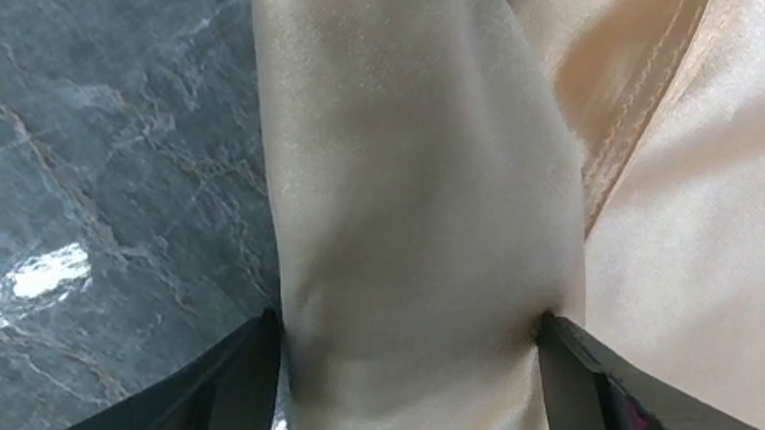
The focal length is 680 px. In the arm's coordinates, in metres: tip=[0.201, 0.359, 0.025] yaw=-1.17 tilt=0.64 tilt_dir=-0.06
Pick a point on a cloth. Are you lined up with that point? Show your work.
Cloth: at (692, 148)
Going straight down, the gripper lands at: (408, 333)
Offset right in the image ≈ 0.079 m
Offset up in the image ≈ 0.035 m
Image right, in the arm's axes = (cos(yaw), sin(yaw)) = (cos(-1.17), sin(-1.17)) = (0.390, -0.921)
Image up, in the arm's axes = (-sin(yaw), cos(yaw)) = (0.921, 0.390)
Move = offset right × image right + offset up × image up = 0.079 × (0.390, -0.921) + 0.035 × (0.921, 0.390) = (0.063, -0.059) m
New position = tip + move = (0.201, 0.359) + (0.063, -0.059) = (0.264, 0.300) m
Length of the move = √(0.063² + (-0.059)²) = 0.086 m
Lined up (within 0.02 m)? 0.086 ≥ 0.02, so no
